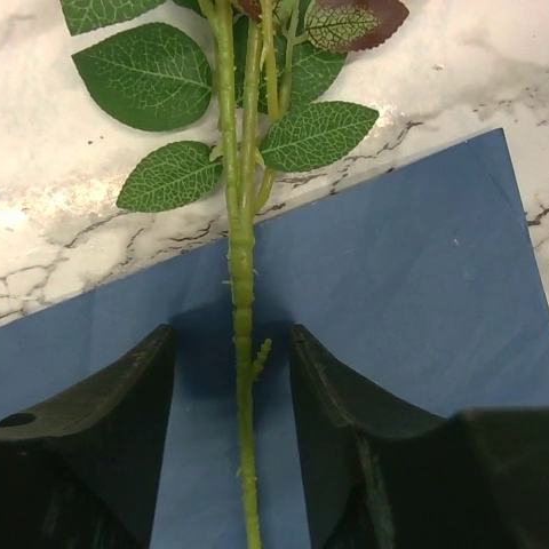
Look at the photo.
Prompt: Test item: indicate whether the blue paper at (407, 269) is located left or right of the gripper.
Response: Right.

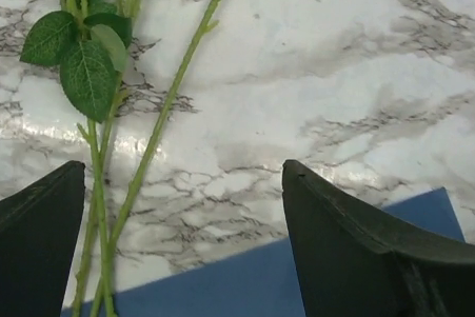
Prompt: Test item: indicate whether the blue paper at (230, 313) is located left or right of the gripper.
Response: Right.

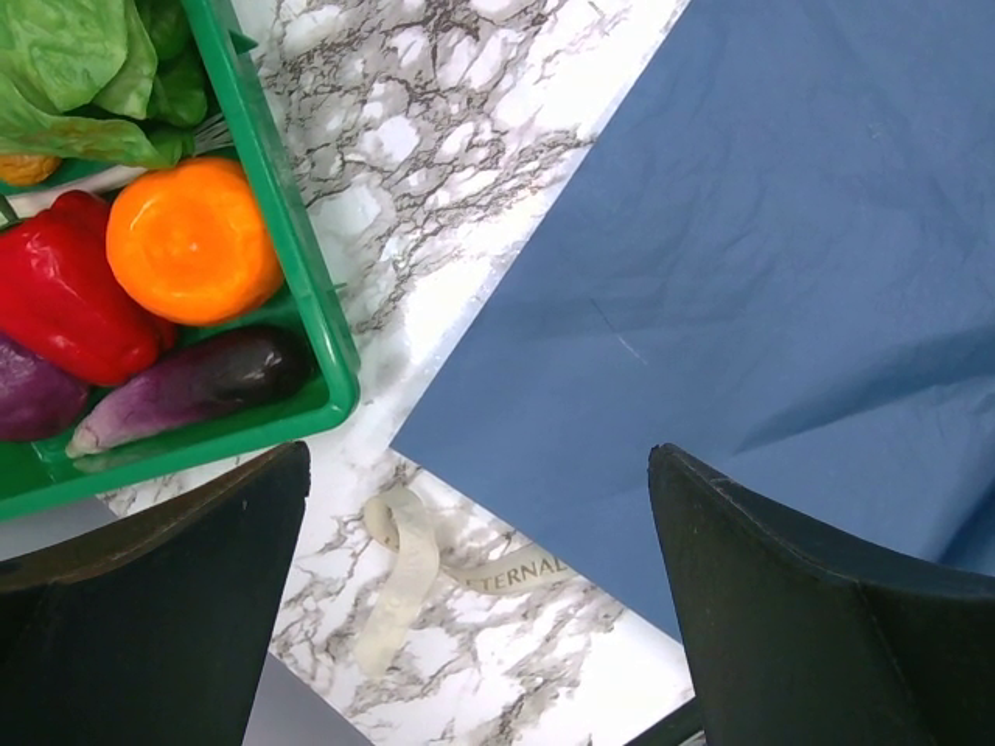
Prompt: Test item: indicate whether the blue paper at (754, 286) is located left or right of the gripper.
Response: Right.

